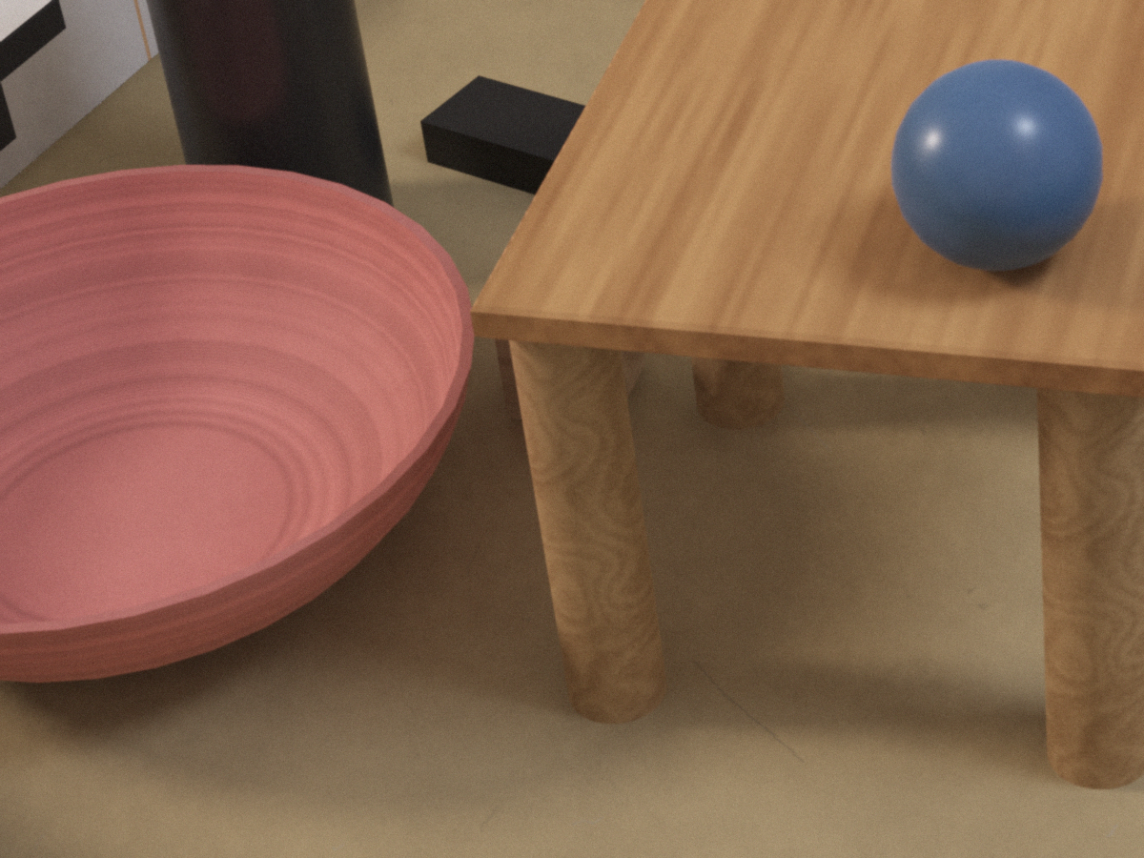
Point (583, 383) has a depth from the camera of fifty-seven centimetres.
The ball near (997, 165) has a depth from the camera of fifty-two centimetres.
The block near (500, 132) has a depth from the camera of eighty centimetres.
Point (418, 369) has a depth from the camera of seventy centimetres.
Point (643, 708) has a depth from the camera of sixty-three centimetres.
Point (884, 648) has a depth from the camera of sixty-three centimetres.
